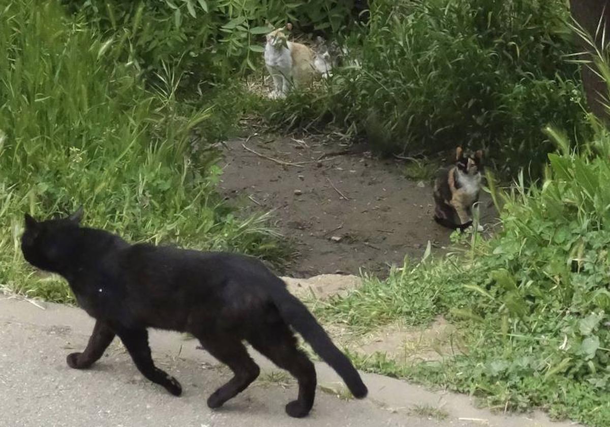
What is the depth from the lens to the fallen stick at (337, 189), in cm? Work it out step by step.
Edge pixels: (326, 178), (348, 200)
Physical span across the view ≈ 31.4 cm
Span in the image = sqrt((348 - 326)^2 + (200 - 178)^2) = 31 px
Focal length ≈ 900 px
Depth = focal length * physical span / span in the image = 900 * 31.4 / 31 = 911.6 cm
